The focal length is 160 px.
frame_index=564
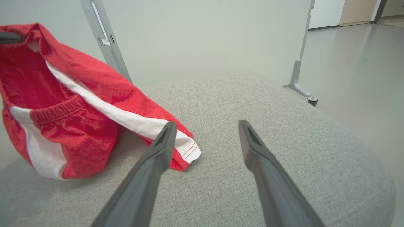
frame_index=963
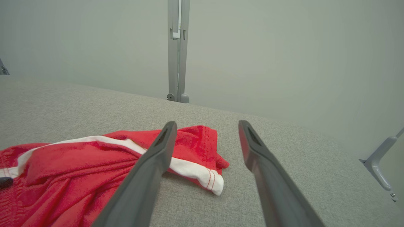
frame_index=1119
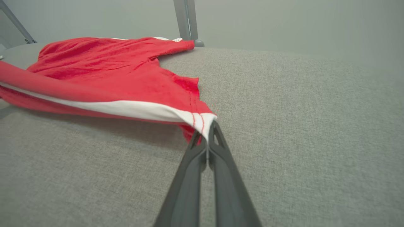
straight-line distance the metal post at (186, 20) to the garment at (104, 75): 47 cm.
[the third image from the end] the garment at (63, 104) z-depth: 18 cm.
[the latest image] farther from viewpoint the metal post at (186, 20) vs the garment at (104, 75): The metal post.
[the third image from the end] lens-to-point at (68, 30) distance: 61 cm.
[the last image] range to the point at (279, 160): 15 cm.
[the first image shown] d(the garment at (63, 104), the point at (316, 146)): 35 cm.
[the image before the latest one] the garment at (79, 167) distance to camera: 16 cm.
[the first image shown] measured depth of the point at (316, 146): 24 cm.
